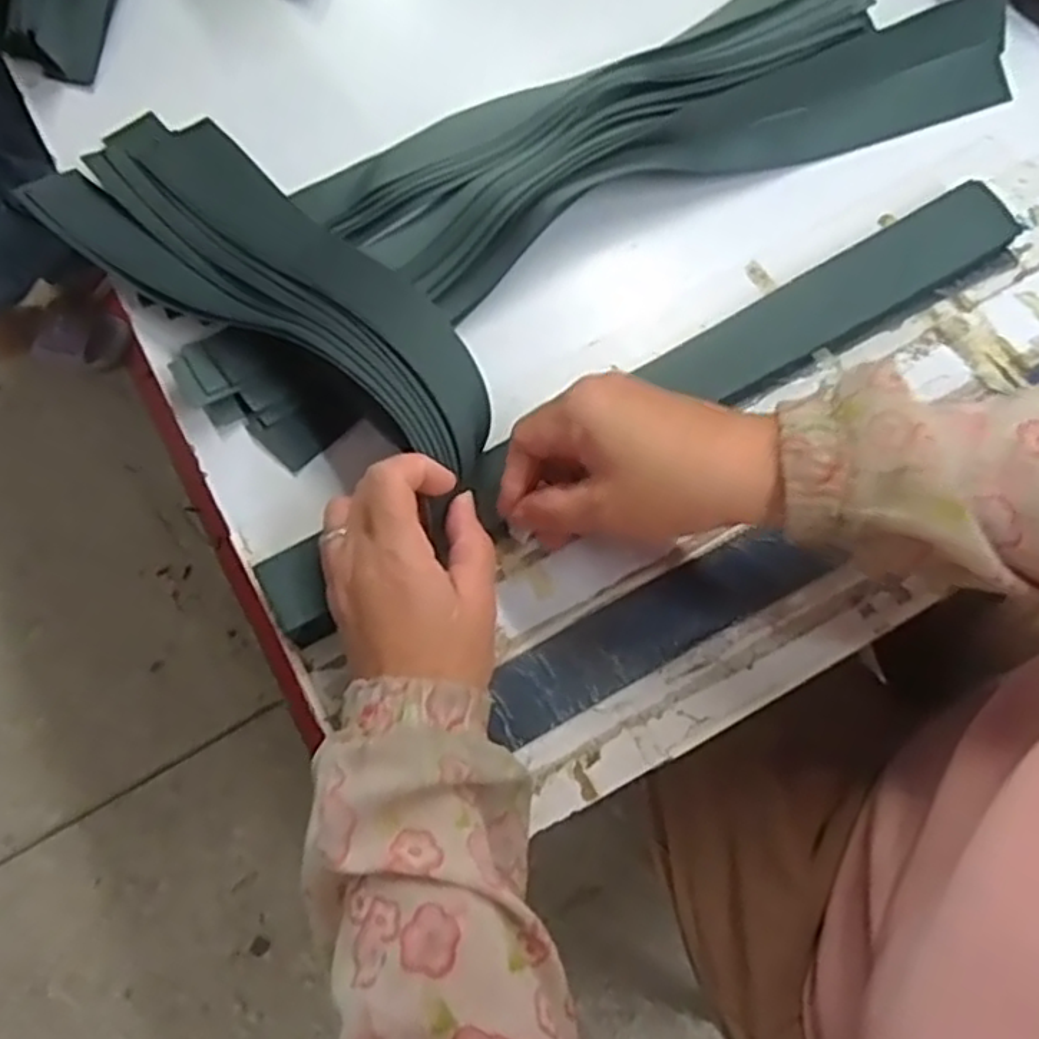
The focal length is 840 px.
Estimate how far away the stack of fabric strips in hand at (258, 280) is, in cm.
46.7
